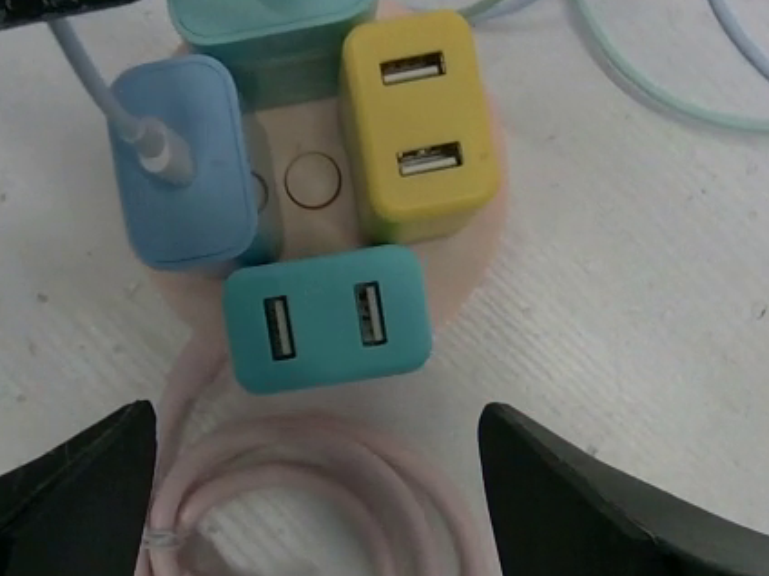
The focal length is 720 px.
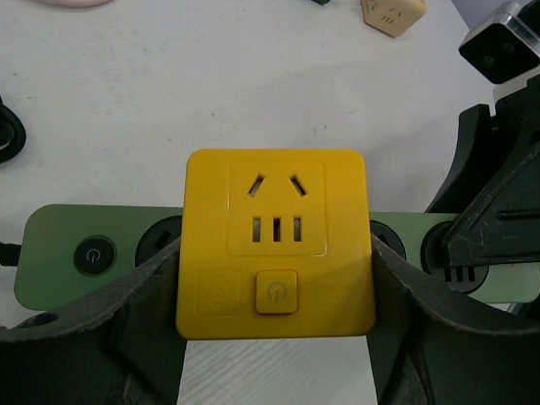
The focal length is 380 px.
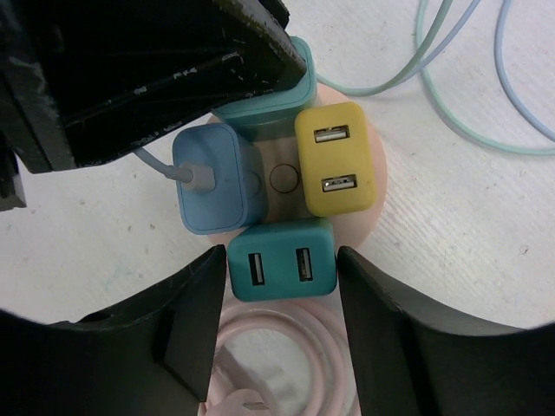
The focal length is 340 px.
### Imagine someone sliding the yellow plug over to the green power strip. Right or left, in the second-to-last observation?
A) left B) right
A

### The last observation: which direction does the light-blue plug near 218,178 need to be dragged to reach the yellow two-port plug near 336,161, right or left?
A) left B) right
B

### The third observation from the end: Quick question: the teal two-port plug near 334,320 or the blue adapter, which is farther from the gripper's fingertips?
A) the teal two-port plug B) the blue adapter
B

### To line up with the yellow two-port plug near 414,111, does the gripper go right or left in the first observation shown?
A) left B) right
B

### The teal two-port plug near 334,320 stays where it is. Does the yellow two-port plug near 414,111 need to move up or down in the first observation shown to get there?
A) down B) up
A

